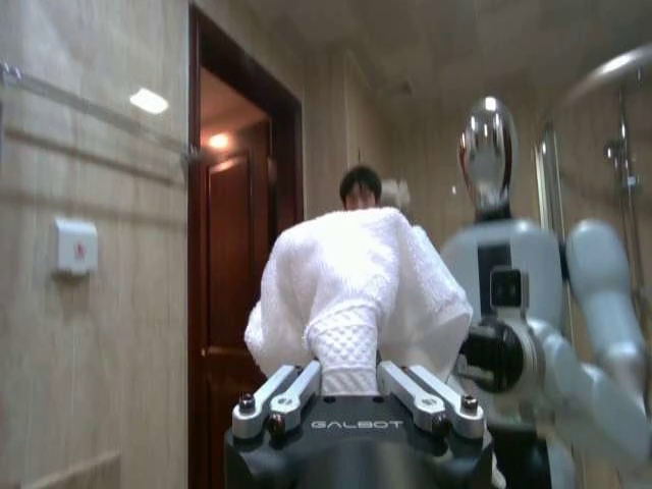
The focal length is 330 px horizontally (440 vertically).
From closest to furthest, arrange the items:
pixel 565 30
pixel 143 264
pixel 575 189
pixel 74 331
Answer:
pixel 74 331, pixel 143 264, pixel 565 30, pixel 575 189

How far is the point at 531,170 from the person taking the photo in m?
2.294

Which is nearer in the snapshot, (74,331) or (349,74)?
(74,331)

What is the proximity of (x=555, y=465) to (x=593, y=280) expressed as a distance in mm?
318

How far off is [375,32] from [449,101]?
0.880 meters

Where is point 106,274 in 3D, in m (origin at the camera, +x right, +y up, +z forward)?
(-0.659, -0.056, 0.953)

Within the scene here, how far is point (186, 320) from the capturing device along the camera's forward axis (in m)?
1.187

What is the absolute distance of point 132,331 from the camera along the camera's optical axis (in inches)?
39.91

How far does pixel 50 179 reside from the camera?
0.851 meters

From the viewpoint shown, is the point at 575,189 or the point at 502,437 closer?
the point at 502,437

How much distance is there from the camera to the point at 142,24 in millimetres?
1105

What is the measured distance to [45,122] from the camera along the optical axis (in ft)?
2.793

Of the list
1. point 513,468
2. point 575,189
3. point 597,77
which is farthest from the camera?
point 575,189

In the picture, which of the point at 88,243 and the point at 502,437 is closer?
the point at 502,437

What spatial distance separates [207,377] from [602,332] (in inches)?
77.03

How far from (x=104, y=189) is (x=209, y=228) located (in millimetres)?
1171

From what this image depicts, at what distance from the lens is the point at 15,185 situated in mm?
790

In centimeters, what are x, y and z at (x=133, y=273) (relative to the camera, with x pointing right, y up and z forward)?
(-62.1, -5.8, 102.7)

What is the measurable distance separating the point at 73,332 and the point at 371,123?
6.056 feet

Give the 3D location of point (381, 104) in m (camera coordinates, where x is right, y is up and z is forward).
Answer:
(0.384, 0.806, 2.416)

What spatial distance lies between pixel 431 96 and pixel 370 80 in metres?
0.491

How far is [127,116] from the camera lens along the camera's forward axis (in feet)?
3.429

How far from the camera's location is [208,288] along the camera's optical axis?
2.097m
